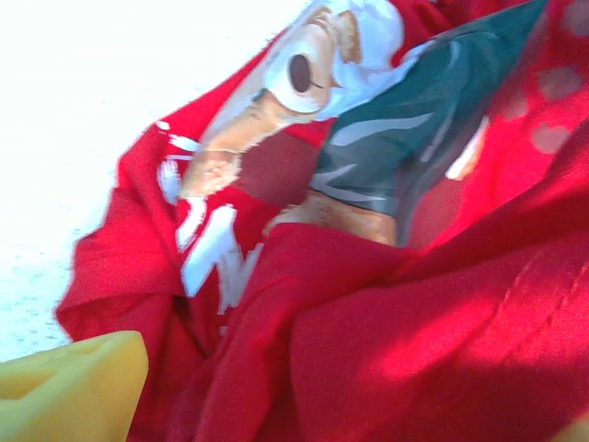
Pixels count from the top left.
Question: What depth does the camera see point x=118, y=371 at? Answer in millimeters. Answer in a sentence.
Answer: Point x=118, y=371 has a depth from the camera of 81 mm.

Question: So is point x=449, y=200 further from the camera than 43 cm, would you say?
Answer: no

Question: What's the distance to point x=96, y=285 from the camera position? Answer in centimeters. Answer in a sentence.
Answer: From the lens, point x=96, y=285 is about 17.2 cm away.

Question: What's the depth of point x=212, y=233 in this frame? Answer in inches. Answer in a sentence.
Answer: Relative to the camera, point x=212, y=233 sits at a depth of 6.7 in.

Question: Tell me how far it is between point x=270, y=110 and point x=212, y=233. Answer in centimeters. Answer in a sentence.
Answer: Between point x=270, y=110 and point x=212, y=233, the distance is 6.3 cm.

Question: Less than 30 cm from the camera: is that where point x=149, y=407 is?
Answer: yes

